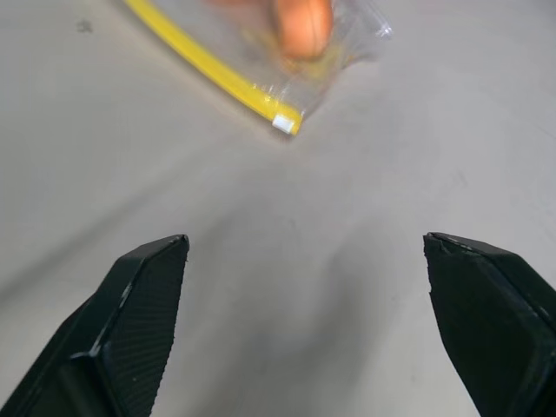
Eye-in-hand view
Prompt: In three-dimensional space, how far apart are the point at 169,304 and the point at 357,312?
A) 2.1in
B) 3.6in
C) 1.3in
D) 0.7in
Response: B

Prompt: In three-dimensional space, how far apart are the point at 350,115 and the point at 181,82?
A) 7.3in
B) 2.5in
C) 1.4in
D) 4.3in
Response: D

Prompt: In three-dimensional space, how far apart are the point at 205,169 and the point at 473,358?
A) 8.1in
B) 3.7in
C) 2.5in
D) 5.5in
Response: D

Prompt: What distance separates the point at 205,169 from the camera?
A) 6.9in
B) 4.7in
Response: A

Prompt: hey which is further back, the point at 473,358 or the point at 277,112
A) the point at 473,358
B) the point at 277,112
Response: B

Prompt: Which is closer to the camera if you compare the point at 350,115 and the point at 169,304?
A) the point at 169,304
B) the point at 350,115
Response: A

